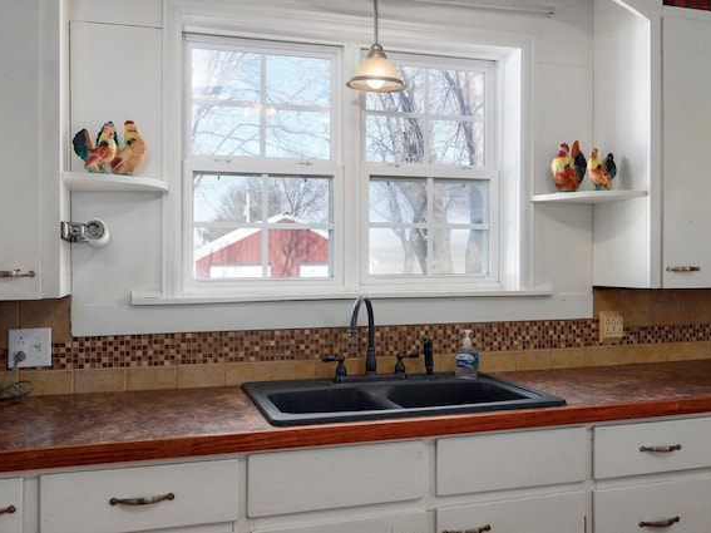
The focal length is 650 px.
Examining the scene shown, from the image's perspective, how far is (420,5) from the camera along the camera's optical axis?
2.44m

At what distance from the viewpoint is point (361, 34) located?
7.88 ft

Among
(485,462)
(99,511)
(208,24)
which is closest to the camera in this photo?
(99,511)

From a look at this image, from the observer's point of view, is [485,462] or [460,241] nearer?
[485,462]

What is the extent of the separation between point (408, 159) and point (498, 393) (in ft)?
3.14

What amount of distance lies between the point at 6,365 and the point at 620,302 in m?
2.30

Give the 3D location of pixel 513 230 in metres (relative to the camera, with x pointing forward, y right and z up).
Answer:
(2.59, 0.63, 0.15)

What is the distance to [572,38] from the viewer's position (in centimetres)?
262

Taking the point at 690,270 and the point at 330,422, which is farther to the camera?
the point at 690,270

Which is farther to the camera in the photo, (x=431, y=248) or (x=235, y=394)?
(x=431, y=248)

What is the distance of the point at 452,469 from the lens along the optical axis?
5.84 feet

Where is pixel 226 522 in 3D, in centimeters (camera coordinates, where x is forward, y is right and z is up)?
(162, -32, -64)

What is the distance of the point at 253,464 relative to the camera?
1630 mm

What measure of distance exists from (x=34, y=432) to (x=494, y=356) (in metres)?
1.62

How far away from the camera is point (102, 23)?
2132 millimetres

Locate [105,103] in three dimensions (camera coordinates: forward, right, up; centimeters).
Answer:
(213, -82, 54)

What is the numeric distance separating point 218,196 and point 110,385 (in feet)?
2.46

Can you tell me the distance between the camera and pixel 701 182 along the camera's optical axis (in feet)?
7.89

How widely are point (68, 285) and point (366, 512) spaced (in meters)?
1.18

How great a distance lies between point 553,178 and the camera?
8.38 ft

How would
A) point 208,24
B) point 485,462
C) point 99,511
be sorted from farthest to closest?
point 208,24 > point 485,462 > point 99,511

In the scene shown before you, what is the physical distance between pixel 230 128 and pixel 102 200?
53cm

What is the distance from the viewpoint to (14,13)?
182cm
